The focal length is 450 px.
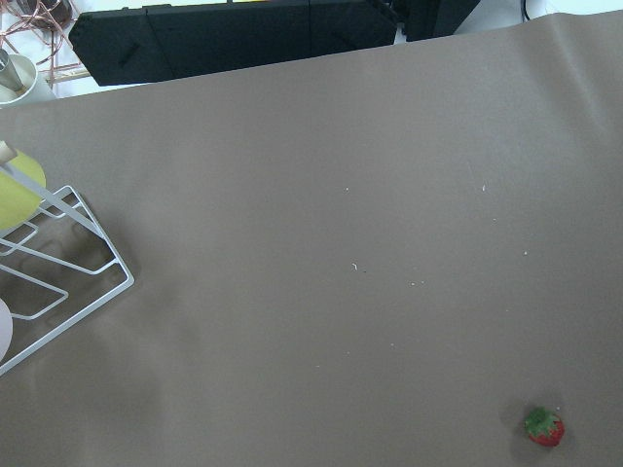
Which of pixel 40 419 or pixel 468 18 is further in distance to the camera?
pixel 468 18

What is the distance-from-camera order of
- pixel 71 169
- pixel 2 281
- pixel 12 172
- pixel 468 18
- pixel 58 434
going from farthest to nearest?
pixel 468 18 > pixel 71 169 > pixel 2 281 > pixel 58 434 > pixel 12 172

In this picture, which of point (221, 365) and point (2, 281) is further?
point (2, 281)

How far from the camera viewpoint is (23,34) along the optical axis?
658mm

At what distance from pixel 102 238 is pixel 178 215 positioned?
0.265 ft

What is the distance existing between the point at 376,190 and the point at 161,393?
0.971 ft

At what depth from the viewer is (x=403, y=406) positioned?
1.374 feet

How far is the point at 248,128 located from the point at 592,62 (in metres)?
0.416

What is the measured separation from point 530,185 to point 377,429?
0.300 meters

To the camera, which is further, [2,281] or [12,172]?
[2,281]

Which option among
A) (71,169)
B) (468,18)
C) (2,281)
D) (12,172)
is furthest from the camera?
(468,18)

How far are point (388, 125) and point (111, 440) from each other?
42.6cm

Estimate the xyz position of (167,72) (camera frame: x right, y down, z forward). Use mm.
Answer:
(-189, -216, 596)

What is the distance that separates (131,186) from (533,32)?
511mm

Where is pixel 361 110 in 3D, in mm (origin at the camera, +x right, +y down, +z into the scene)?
(57, -145, 521)

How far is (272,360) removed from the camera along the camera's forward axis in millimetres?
433

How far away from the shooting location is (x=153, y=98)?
53.0 cm

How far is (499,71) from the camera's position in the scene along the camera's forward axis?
1.757 ft

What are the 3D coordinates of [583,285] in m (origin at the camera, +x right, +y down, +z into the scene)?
(0.272, 0.049, 0.452)

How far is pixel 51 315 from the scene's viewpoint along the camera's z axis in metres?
0.448

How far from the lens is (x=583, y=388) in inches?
16.59

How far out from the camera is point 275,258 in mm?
466

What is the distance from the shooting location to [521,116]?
0.516 meters
